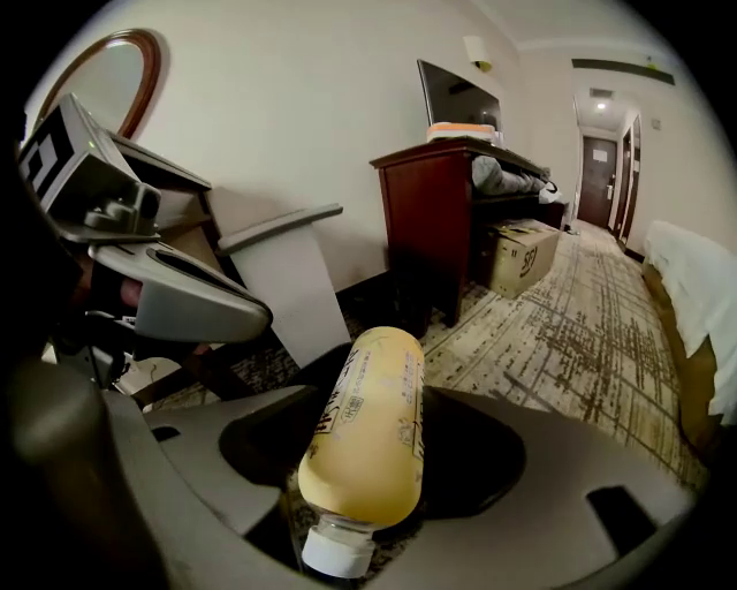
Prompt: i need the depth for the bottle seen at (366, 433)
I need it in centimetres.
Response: 6.5 cm

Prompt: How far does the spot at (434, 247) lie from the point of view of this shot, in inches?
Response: 24.4 in

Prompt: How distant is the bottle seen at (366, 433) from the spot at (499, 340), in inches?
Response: 30.2 in

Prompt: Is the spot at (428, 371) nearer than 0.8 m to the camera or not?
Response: yes

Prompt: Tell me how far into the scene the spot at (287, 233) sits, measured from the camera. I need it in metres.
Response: 0.404 m

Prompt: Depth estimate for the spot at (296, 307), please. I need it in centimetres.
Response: 51.2 cm

